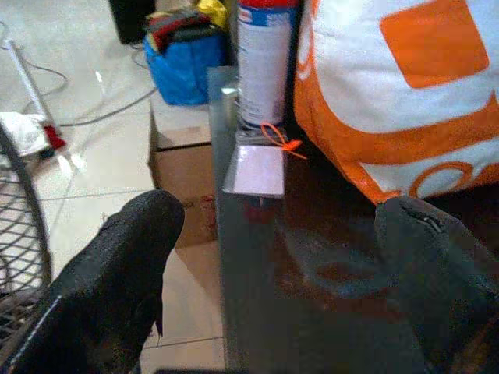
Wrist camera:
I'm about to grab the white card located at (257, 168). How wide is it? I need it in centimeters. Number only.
5.4

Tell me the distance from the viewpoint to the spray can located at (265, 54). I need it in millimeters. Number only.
345

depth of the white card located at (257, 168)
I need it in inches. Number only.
14.3

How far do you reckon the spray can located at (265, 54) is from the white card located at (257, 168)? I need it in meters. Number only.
0.127

